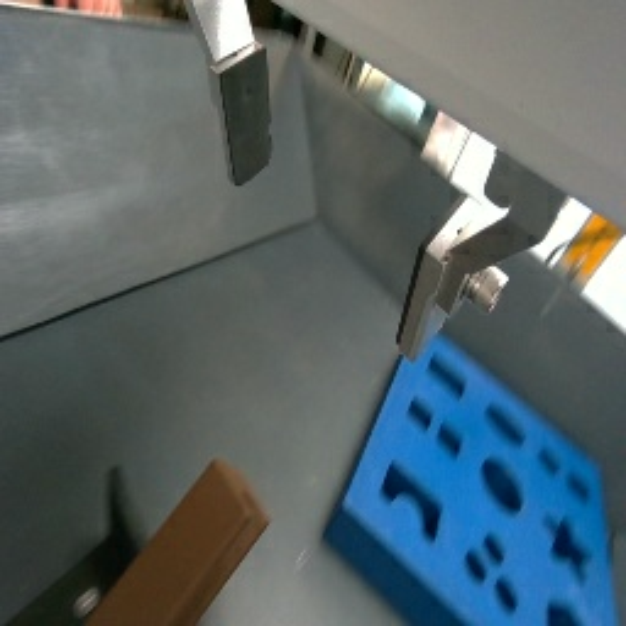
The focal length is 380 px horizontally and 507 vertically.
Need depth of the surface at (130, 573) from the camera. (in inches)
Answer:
The surface at (130, 573) sits about 6.8 in away.
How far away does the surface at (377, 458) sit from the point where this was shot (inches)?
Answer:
Estimated at 12.8 in.
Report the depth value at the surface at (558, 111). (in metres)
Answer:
The surface at (558, 111) sits about 0.067 m away.
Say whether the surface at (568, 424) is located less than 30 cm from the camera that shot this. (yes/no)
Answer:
no
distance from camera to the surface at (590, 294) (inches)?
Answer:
18.5 in or so.
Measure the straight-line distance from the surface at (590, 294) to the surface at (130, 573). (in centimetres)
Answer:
Approximately 53.7 cm.
